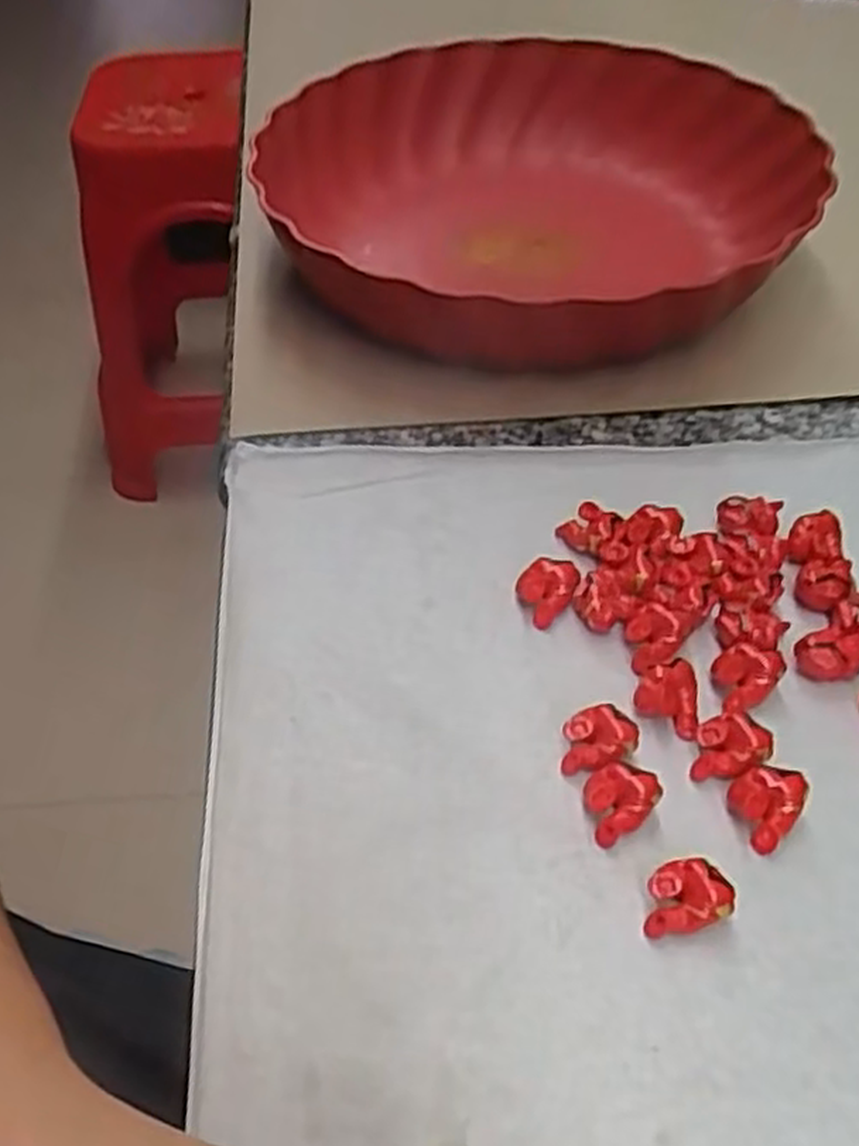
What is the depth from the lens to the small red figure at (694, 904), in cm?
24.5
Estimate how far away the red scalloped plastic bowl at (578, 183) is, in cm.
43.5
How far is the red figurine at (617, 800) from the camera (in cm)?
26.2
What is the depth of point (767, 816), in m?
0.255
